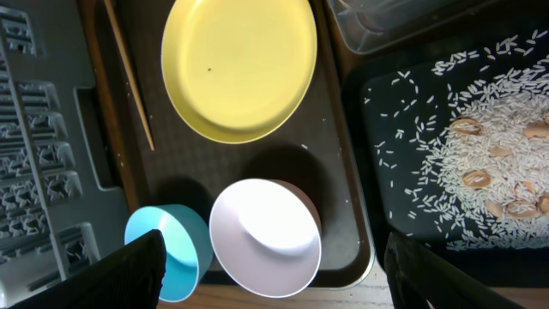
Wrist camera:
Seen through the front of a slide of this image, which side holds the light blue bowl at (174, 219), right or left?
Left.
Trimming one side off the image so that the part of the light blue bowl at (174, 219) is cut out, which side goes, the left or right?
Left.
